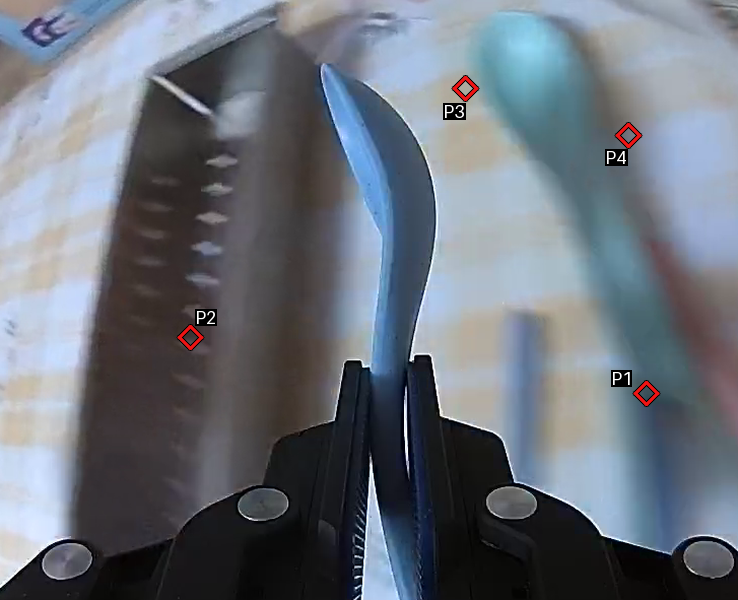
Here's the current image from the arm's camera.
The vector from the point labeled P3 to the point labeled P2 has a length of one hundred sixty-six millimetres.
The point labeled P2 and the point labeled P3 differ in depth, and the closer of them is the point labeled P3.
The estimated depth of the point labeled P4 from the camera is one hundred ninety-nine millimetres.
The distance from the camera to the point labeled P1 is one hundred seventy-two millimetres.
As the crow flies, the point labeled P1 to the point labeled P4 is eighty-nine millimetres.
